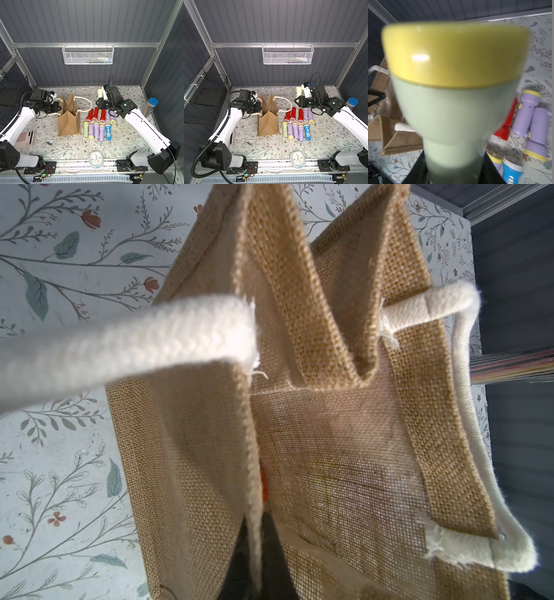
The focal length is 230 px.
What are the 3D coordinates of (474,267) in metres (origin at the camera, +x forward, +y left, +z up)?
(0.664, -0.513, 0.306)

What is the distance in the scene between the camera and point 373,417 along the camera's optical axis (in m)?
0.159

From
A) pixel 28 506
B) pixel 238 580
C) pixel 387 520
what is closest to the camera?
pixel 238 580

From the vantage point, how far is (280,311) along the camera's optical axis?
0.089 metres

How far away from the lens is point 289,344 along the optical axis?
0.311 ft

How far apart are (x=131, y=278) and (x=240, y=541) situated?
0.862 ft

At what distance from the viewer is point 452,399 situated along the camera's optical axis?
128 millimetres

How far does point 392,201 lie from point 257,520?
123mm

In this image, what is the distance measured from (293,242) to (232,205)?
0.021m

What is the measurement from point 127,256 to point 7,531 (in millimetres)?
261

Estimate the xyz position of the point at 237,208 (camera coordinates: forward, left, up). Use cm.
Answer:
(6.6, 1.2, 5.0)

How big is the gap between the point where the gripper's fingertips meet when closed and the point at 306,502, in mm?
131

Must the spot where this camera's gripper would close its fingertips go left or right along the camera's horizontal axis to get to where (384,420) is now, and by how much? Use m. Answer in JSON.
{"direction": "right", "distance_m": 0.076}

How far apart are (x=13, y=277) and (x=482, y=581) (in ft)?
1.267

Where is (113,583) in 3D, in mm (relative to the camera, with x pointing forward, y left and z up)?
(213, 162, -176)

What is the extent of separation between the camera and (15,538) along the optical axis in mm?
177

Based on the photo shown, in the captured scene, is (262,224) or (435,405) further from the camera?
(435,405)

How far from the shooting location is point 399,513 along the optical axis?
15.7cm

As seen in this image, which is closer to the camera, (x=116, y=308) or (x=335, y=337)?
(x=335, y=337)

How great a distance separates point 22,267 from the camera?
0.606 ft

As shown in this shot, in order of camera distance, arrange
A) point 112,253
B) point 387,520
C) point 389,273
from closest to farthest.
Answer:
point 389,273
point 387,520
point 112,253

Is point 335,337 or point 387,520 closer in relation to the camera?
point 335,337

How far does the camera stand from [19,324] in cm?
18.3

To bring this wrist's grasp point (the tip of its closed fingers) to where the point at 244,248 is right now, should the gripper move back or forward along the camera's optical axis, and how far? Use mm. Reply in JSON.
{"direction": "back", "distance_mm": 23}

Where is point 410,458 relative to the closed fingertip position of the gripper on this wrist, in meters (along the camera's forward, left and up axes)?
(0.053, -0.089, 0.013)

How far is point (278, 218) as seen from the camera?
0.237ft

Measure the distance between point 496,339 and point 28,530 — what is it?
94.6 cm
